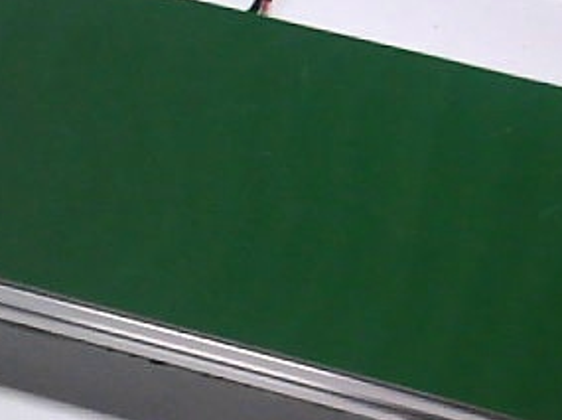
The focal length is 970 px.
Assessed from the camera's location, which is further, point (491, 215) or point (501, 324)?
point (491, 215)

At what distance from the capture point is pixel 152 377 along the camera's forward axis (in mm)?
328

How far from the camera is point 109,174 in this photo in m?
0.343

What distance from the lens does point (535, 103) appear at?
0.362 meters

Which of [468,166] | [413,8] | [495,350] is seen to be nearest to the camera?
[495,350]

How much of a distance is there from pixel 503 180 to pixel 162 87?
13.1cm

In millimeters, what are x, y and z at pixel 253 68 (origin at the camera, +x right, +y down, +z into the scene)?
(-10, -54, 375)

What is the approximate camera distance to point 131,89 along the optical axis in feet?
1.213

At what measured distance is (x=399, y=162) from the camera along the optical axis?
1.130ft

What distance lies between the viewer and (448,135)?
352 mm

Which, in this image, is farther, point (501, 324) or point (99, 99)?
point (99, 99)

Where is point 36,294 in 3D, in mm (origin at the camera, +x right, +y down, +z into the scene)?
(-76, 27, 314)

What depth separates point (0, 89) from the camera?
0.371 m

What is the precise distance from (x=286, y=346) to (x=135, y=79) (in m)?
0.130

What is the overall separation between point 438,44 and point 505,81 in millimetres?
126

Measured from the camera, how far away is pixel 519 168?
34.1cm

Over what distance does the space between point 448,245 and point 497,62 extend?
0.189 m

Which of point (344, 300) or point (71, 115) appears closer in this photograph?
point (344, 300)

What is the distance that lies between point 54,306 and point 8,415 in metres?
0.072

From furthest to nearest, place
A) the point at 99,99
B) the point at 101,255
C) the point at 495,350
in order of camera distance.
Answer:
the point at 99,99 > the point at 101,255 > the point at 495,350

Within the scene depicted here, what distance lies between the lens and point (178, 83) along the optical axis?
0.371 m

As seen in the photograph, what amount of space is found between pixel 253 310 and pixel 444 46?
0.767 feet

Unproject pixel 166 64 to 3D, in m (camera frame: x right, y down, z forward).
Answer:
(-0.043, -0.055, 0.378)
